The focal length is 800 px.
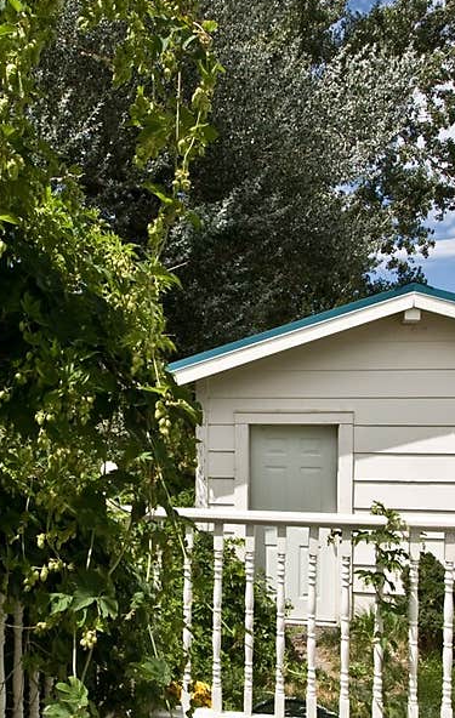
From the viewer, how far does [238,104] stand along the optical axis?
8967 mm

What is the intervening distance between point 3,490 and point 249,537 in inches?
69.8

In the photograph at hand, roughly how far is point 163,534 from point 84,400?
397 mm

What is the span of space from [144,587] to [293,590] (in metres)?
4.65

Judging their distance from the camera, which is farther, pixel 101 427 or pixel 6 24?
pixel 101 427

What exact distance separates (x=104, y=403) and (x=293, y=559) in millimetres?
5037

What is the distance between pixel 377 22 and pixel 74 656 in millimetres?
15320

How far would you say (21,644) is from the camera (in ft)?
6.79

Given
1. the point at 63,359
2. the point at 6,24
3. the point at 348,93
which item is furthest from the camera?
the point at 348,93

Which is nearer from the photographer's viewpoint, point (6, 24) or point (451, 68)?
point (6, 24)

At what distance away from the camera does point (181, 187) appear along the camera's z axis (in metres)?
1.48

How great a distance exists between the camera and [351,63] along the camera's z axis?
1083cm

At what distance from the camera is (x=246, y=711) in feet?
10.2

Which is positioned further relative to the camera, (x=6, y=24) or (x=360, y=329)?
(x=360, y=329)

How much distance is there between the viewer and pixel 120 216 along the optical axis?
28.2 feet

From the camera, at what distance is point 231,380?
21.6 ft

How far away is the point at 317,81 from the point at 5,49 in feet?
31.8

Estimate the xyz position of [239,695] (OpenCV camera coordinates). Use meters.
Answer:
(0.06, 1.78, 4.07)

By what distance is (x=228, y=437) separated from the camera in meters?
6.54

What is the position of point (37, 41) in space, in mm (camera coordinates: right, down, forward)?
(-279, -450, 1199)

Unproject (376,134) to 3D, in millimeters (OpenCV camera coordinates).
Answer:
(1757, -2651, 10371)

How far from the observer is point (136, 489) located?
1.58 meters

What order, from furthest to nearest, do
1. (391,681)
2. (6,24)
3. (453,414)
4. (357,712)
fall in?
(453,414), (391,681), (357,712), (6,24)
